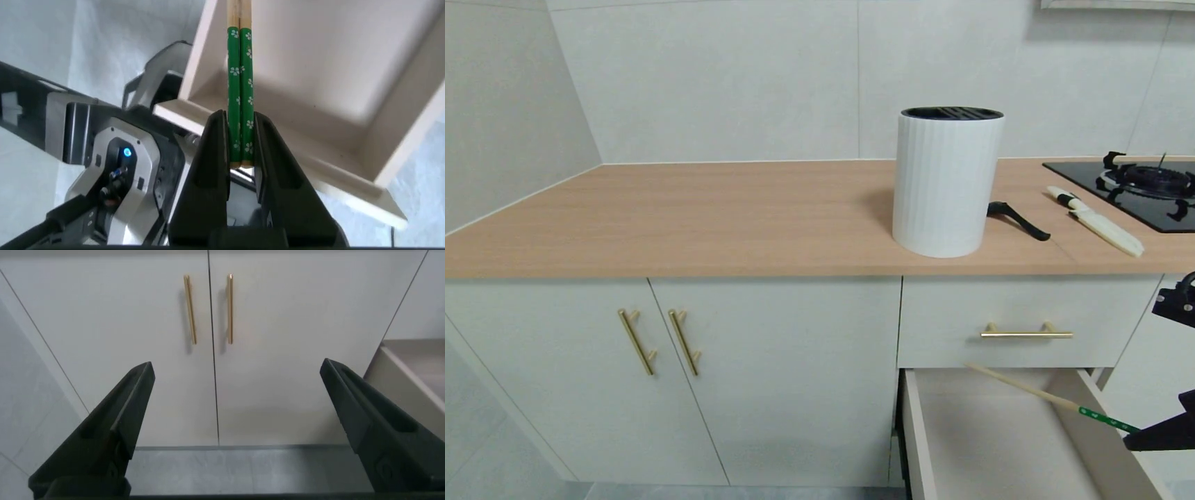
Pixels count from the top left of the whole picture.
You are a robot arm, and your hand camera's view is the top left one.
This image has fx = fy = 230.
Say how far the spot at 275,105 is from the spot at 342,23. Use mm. 192
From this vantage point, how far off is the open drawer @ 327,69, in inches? 17.3
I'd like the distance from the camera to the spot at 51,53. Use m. 1.008
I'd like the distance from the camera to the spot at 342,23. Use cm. 40.7
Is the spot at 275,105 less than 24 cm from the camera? no
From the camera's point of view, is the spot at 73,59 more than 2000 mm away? no
